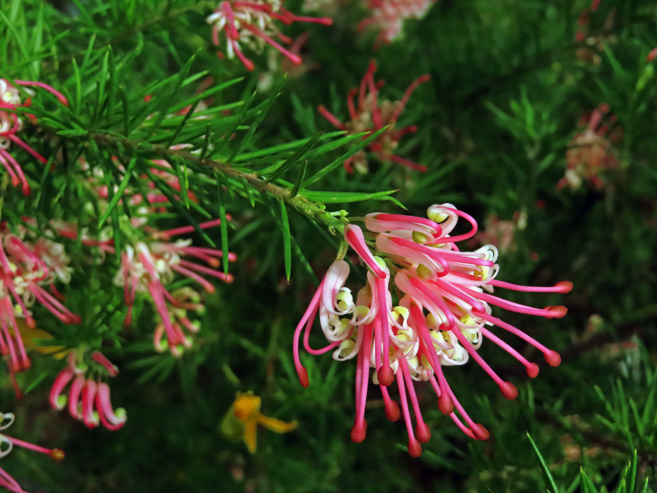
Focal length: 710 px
Looking through the camera, the pink grevillea flower at [417, 316] is about 0.127 m away.
The width of the pink grevillea flower at [417, 316] is 0.050 m.
